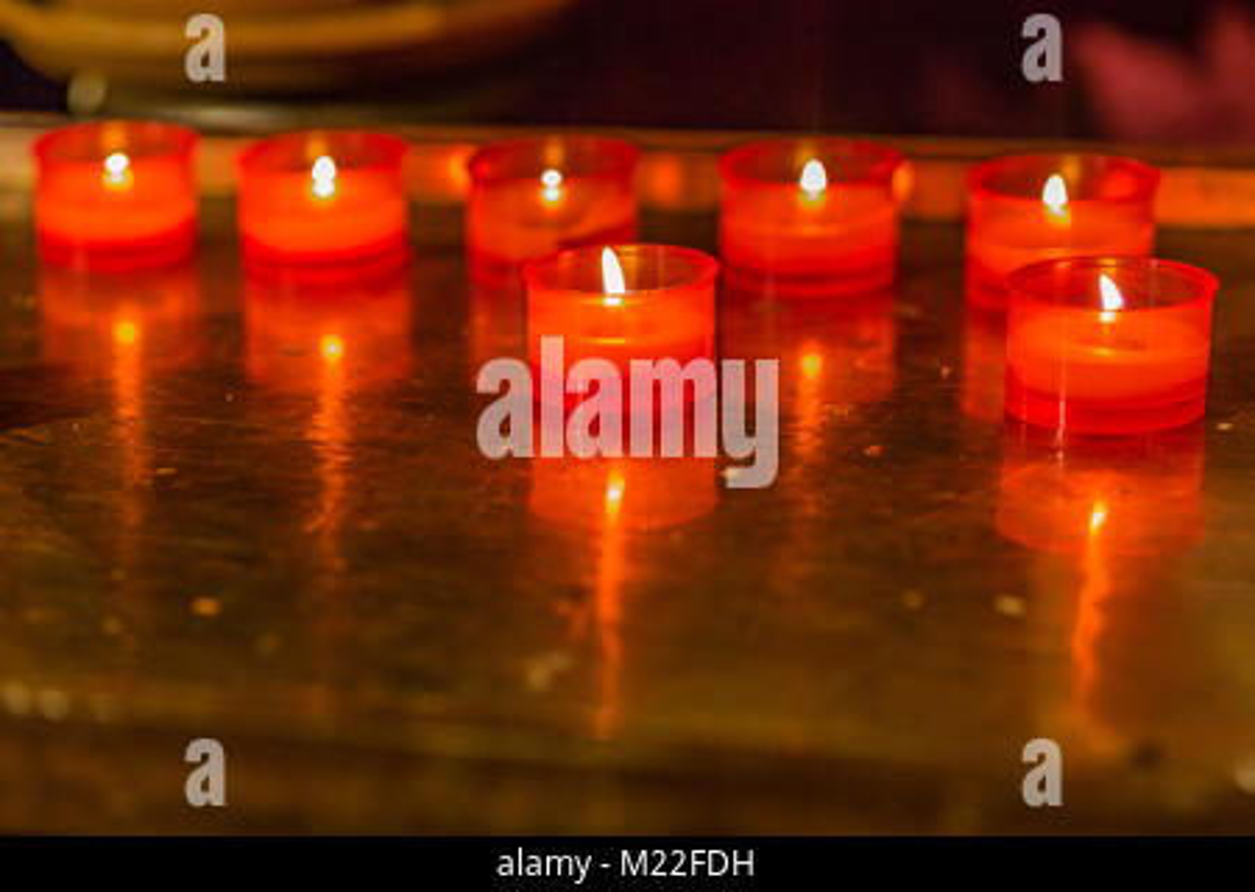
(1) I'm curious how long the candle holder rim @ (x=1111, y=263) is. [meters]
Solution: 0.057
(2) How wide does the red votive candle @ (x=1108, y=344) measure? [meters]
Solution: 0.054
